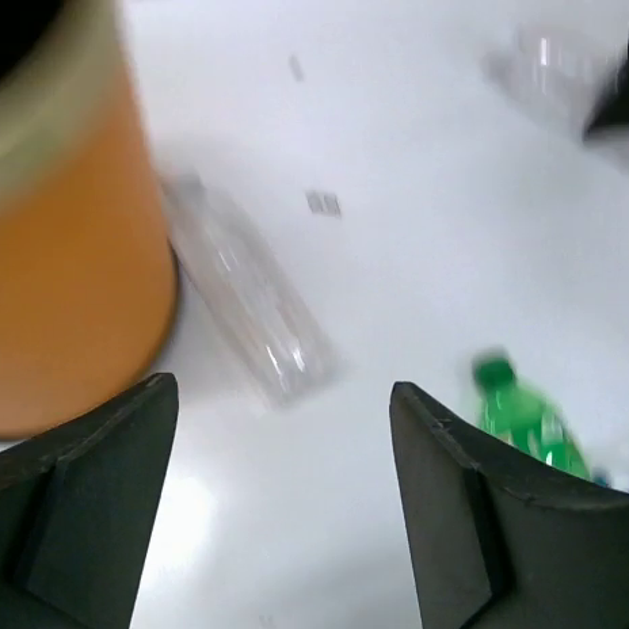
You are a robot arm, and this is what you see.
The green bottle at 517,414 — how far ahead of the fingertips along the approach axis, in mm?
about 119 mm
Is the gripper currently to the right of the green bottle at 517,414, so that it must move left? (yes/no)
no
